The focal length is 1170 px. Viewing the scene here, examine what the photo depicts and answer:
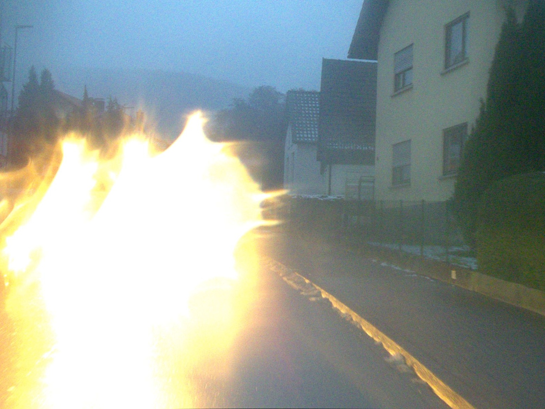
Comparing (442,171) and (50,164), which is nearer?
(442,171)

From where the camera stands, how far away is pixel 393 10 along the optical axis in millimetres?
36670

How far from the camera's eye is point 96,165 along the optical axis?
238 ft

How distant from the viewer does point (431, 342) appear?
11.3 meters

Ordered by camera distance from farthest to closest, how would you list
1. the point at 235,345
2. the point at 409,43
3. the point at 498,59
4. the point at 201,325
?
the point at 409,43 → the point at 498,59 → the point at 201,325 → the point at 235,345

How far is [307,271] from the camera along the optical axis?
21.2 meters

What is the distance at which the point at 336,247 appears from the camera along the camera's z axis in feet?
102

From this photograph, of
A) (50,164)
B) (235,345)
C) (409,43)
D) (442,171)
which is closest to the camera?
(235,345)

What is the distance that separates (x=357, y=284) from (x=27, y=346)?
8.04 m

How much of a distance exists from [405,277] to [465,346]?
892cm

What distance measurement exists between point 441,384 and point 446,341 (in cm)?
263

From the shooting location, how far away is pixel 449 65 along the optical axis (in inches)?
1249

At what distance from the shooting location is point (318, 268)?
21500mm

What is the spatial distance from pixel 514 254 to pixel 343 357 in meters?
5.54

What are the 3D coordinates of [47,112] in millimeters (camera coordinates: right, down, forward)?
(-14572, -5918, 75662)

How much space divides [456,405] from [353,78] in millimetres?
54686

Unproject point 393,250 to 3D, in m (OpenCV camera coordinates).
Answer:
(2.55, 0.96, 24.53)

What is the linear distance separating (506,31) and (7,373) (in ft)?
67.8

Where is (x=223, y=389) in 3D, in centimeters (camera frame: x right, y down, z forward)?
(-38, 143, 911)

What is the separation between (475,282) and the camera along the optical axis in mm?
17724

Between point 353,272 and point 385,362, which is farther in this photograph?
point 353,272

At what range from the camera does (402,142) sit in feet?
117

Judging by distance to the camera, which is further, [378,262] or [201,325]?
[378,262]
